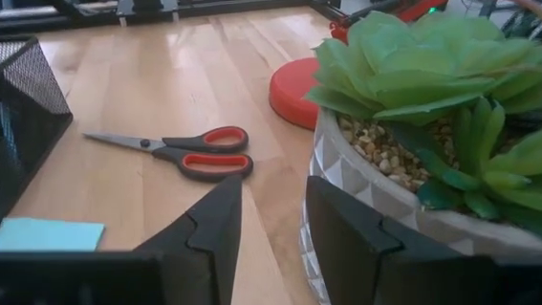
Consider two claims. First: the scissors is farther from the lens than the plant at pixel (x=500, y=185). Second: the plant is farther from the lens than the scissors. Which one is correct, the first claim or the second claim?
the first claim
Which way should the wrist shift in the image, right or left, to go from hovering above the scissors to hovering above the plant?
right
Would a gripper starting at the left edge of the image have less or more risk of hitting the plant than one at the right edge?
less
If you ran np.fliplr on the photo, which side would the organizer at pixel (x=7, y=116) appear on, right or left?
right
